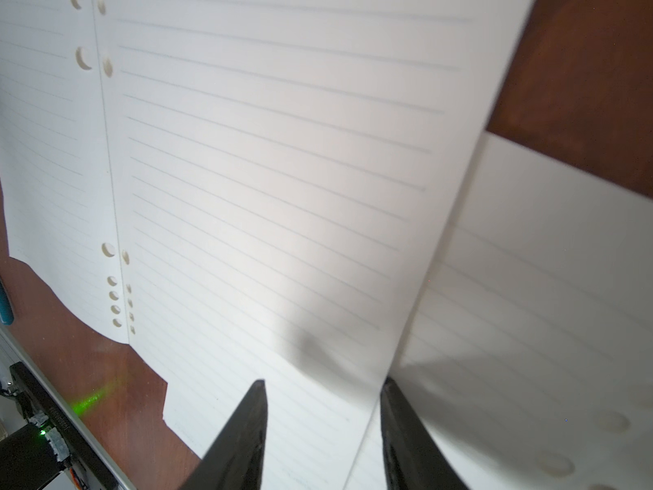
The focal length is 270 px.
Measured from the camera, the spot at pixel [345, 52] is 0.068 m away.
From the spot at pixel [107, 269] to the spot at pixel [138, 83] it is 0.104 m.
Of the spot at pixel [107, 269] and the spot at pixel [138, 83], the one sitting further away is the spot at pixel [107, 269].
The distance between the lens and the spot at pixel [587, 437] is 0.071 m.
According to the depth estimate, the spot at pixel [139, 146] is 0.114 m from the camera.
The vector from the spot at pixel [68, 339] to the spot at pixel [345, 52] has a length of 0.307 m.
